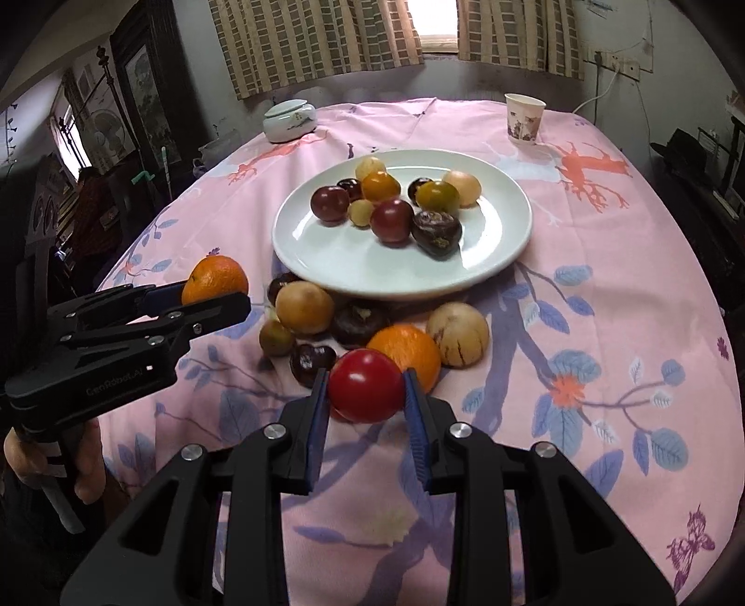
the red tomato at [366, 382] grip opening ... 3.0 cm
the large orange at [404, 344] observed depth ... 15.8 cm
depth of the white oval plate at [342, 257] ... 26.2 cm
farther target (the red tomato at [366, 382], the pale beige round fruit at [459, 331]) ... the pale beige round fruit
